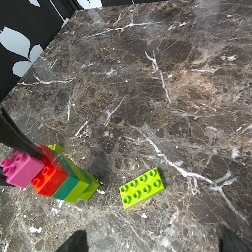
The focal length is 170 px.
* **fingers to the loose lime green plate at (x=141, y=188) forward along the approach axis (inches):** 5.0
* **fingertip-to-red block at (x=56, y=177) distance (inches):** 6.1
* **the loose lime green plate at (x=141, y=188) sideways distance from gripper (inches):** left: 0.6
